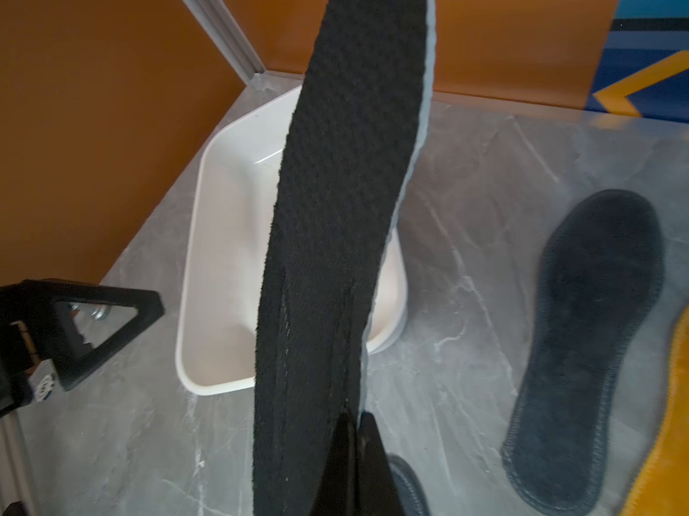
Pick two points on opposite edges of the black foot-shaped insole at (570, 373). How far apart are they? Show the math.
Physical size ≈ 26.6 cm
Edge pixels: (532, 505), (625, 190)
Size in the image = √((625 - 532)² + (505 - 190)²) = 328 px
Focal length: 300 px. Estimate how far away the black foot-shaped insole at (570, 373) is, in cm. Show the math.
Depth = focal length × physical size / size in the image = 300 × 26.6 / 328 = 24.3 cm
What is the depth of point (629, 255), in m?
0.260
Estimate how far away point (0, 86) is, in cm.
40.8
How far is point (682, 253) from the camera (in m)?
0.248
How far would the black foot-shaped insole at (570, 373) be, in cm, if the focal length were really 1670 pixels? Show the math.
Depth = focal length × physical size / size in the image = 1670 × 26.6 / 328 = 135.4 cm
